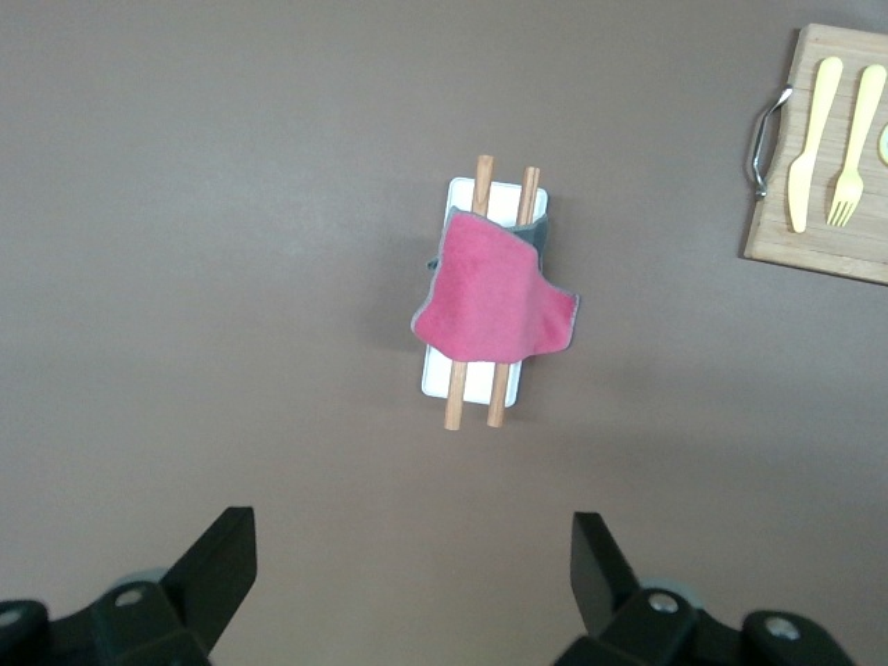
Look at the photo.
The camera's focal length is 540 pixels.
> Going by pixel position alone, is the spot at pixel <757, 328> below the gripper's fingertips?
No.
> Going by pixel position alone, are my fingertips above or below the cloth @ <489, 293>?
The fingertips appear below the cloth @ <489, 293> in the picture.
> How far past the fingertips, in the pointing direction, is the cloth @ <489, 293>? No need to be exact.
Approximately 32 centimeters.
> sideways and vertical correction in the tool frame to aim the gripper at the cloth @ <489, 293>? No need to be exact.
The gripper should go 5 centimeters to the right and 7 centimeters up.
